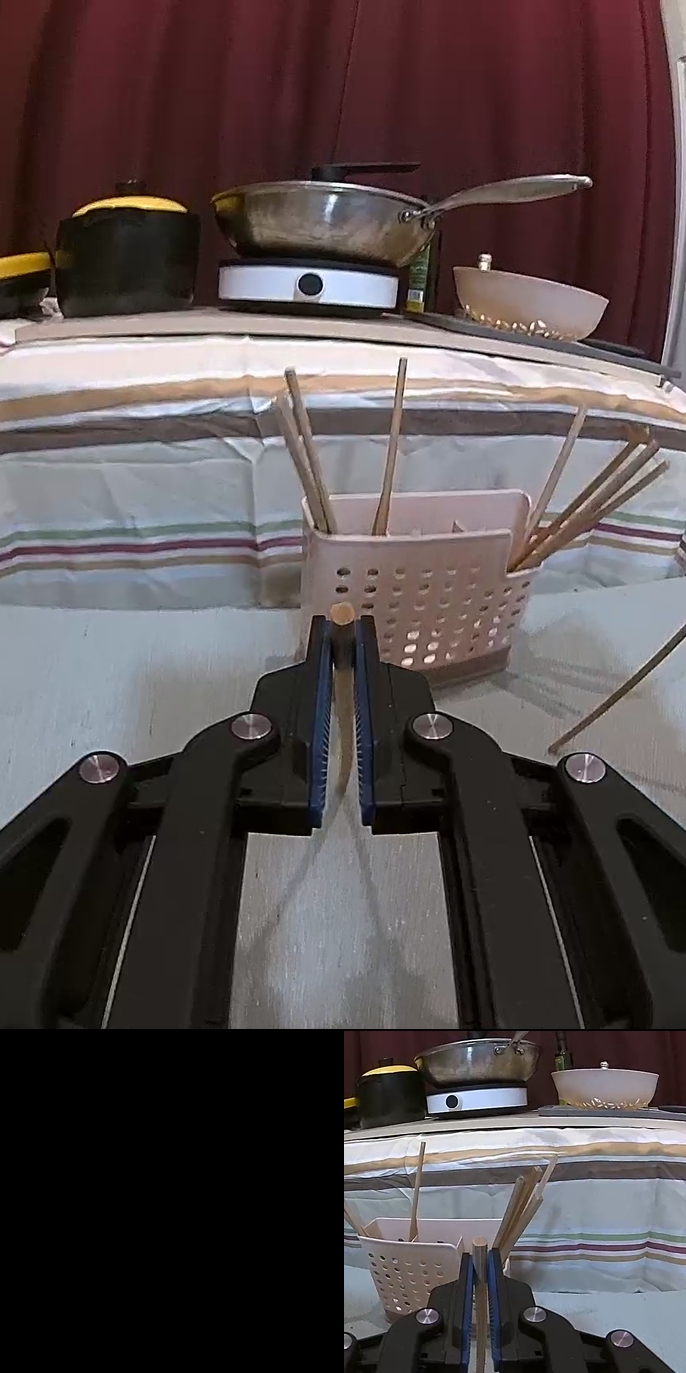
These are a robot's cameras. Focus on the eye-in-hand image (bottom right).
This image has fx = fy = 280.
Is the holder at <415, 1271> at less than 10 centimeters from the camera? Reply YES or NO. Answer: NO
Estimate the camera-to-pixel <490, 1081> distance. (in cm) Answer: 57.1 centimeters
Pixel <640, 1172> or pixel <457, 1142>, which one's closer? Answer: Pixel <640, 1172>
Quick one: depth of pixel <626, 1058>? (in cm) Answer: 83.1 centimeters
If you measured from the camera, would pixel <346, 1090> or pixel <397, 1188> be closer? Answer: Pixel <397, 1188>
